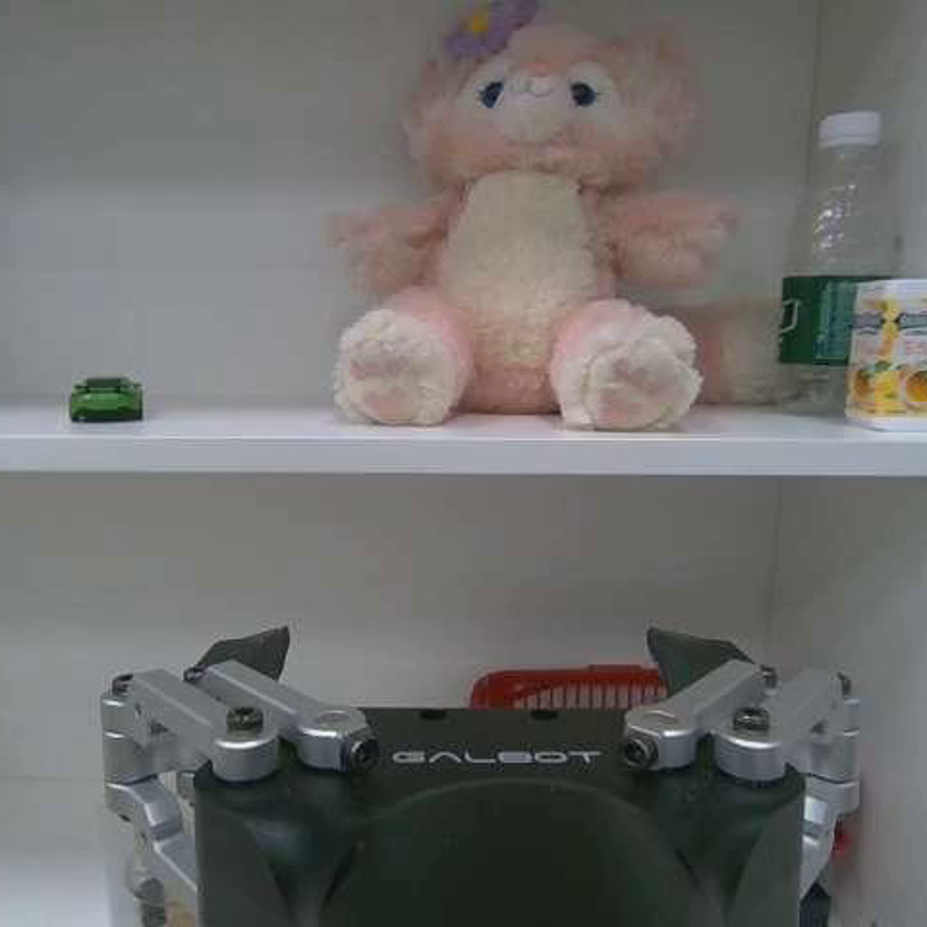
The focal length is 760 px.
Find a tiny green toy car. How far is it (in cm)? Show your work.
Location: (101, 396)
Opposite edges: (70, 399), (141, 399)
Apparent span = 141 − 70 = 71 px
True span ≈ 3.8 cm
Distance = focal length × true span / apparent span = 760 × 3.8 / 71 = 40.7 cm
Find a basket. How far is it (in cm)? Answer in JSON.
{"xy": [599, 686], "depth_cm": 63.3}
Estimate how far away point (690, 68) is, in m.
0.498
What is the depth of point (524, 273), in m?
0.449
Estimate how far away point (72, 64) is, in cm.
56.0
